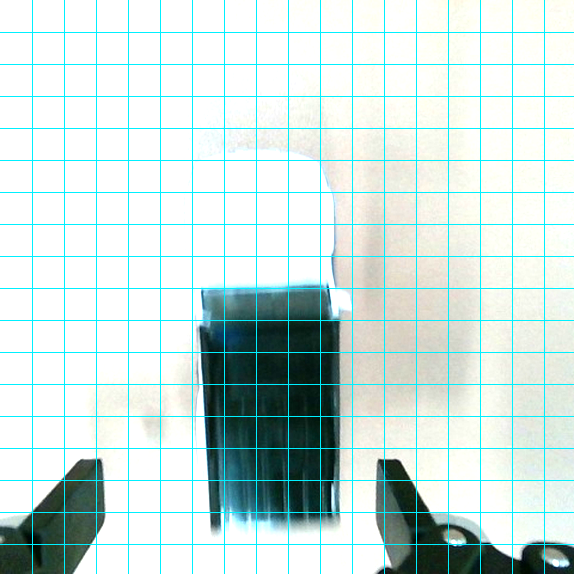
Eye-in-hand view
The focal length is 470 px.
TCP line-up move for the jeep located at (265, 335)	1 cm to the right, 5 cm up
